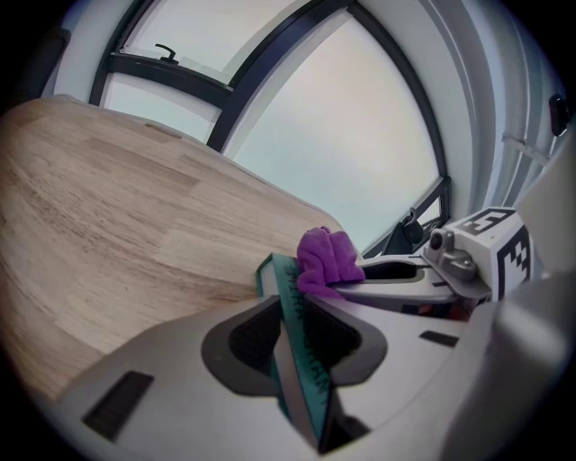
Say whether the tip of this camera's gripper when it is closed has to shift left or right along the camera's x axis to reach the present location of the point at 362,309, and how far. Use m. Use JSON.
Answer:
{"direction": "right", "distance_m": 0.037}

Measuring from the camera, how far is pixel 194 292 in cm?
8.7

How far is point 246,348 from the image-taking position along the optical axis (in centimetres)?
6.0

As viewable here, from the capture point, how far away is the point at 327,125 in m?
0.60

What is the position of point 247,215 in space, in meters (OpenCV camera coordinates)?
(-0.065, -0.022, 0.204)

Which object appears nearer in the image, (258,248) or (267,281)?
(267,281)

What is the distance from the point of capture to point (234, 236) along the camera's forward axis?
158mm

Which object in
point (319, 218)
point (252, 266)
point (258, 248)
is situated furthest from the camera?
point (319, 218)

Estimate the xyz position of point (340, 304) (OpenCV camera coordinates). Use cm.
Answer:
(3.5, 5.1, 8.3)

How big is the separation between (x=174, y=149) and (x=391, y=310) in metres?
0.39

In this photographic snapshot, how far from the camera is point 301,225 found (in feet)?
1.00

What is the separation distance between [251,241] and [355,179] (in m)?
0.88

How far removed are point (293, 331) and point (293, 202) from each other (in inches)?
13.05

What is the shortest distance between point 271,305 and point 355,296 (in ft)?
0.21

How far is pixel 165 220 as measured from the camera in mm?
107

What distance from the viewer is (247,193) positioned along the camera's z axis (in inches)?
9.93

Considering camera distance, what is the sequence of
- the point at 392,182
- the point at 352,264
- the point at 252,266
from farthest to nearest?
the point at 392,182
the point at 252,266
the point at 352,264

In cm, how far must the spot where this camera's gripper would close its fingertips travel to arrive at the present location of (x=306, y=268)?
2.1

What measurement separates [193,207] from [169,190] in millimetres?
41

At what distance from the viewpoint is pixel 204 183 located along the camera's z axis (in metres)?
0.19

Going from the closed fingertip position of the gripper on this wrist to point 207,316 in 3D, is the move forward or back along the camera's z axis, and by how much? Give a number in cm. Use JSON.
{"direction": "back", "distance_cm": 4.6}

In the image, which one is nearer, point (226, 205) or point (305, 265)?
point (305, 265)

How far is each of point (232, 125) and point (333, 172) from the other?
0.60 m

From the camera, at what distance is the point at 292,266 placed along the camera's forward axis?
12.9 cm

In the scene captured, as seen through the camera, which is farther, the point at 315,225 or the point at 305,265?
the point at 315,225

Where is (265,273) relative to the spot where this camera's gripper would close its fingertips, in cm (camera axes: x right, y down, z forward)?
(-3.2, -1.1, 1.9)

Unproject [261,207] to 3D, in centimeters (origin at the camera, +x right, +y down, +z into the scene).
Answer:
(-5.3, -4.2, 24.9)
